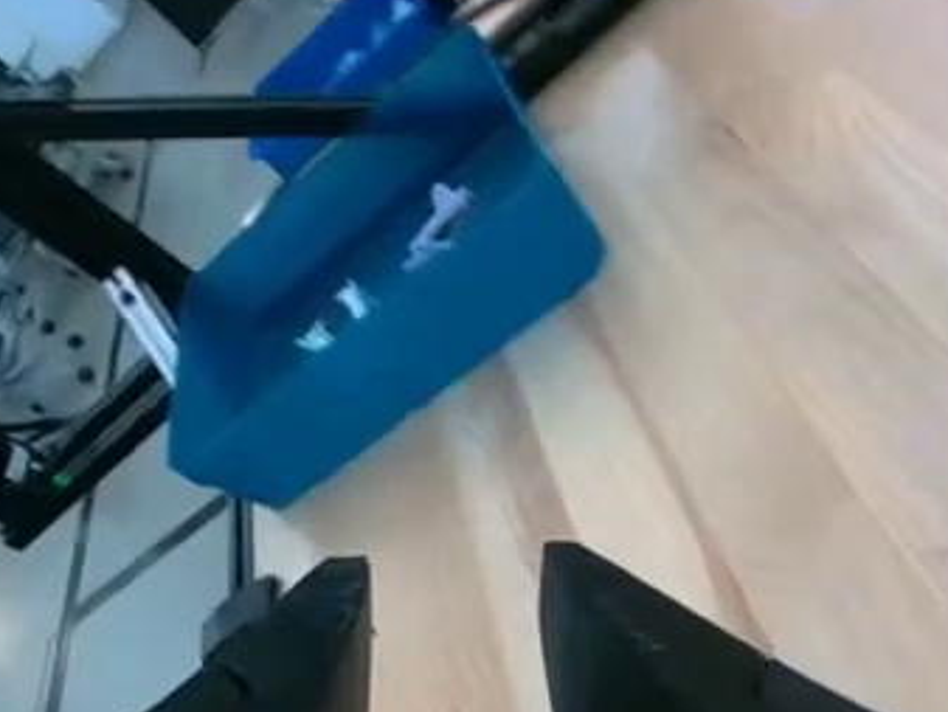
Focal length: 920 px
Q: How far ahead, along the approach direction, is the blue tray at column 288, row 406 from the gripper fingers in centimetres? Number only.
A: 34.1
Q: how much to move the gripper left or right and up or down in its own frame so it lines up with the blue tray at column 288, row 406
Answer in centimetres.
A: left 4.9 and down 9.7
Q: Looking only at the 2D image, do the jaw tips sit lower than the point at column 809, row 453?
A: yes
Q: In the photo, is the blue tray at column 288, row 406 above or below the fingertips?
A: above
